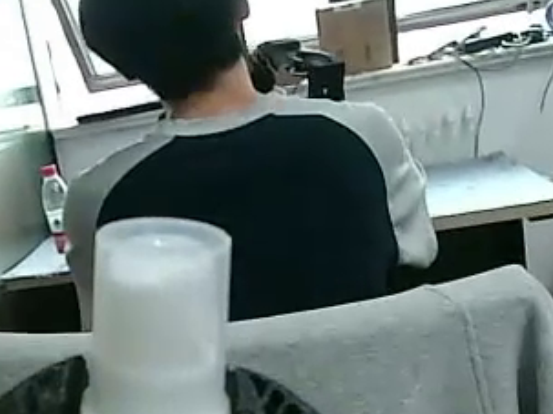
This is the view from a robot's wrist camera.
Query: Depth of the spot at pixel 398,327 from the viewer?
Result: Around 59.6 cm
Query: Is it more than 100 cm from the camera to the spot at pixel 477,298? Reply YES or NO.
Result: NO
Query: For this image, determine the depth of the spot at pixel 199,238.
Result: Around 12.4 cm
